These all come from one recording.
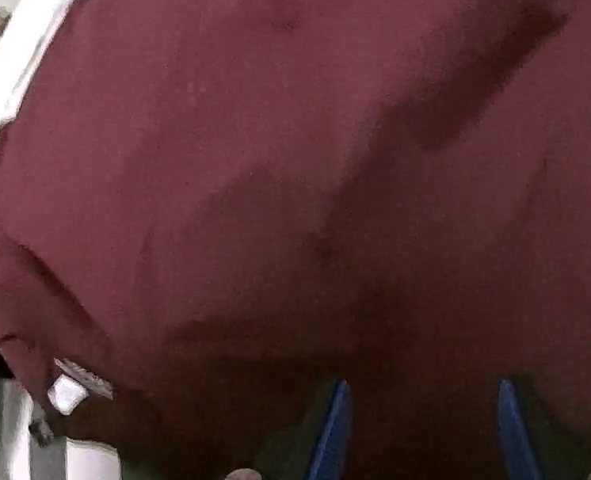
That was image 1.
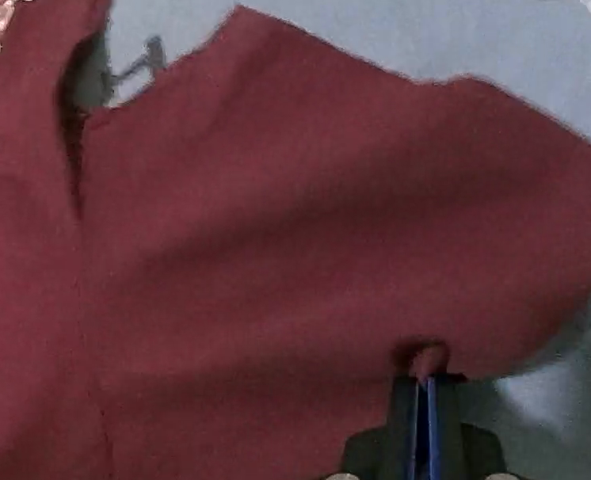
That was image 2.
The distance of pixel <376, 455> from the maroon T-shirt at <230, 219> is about 95 mm.
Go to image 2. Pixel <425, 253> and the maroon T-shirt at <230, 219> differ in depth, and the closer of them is pixel <425, 253>.
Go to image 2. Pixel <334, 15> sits 190 mm from the camera.
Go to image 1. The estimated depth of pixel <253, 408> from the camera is 150 mm.
